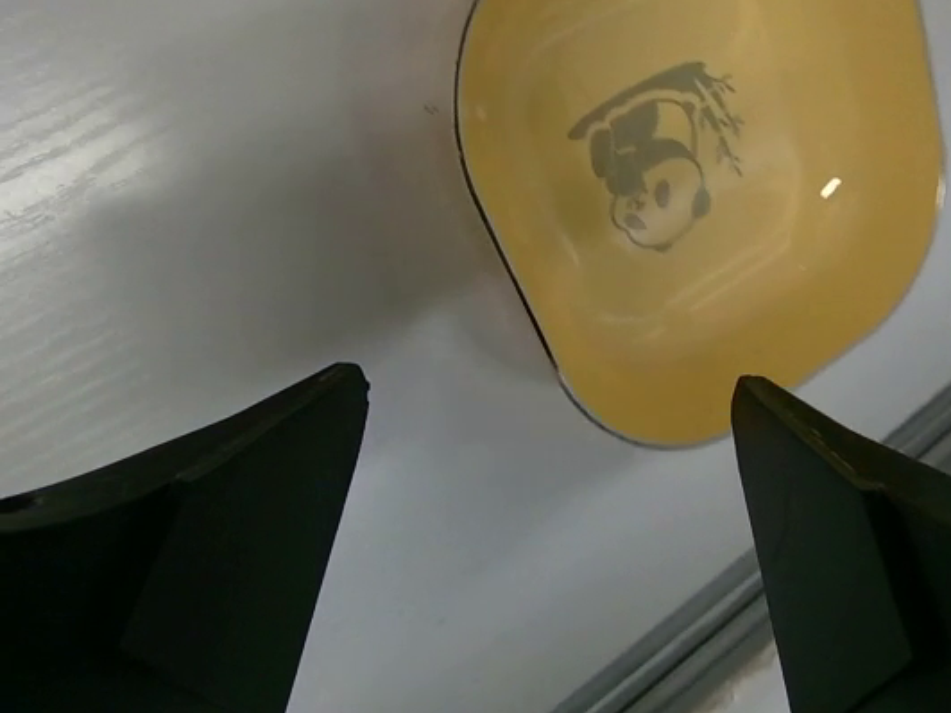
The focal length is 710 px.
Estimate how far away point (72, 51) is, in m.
0.144
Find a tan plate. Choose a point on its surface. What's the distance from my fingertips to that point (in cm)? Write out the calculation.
Where the fingertips would meet: at (544, 386), depth ≈ 14.9 cm
Tan plate: at (699, 126), depth ≈ 21.4 cm
Ahead = object depth - fingertip depth = 21.4 - 14.9 = 6.5 cm
Right of the fingertips ≈ 4.5 cm
Down from the fingertips ≈ -7.2 cm
Total distance = √(ahead² + right² + down²) = √(6.5² + 4.5² + (-7.2)²) = 10.7 cm
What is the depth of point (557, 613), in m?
0.232
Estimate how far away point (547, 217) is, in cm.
19.8
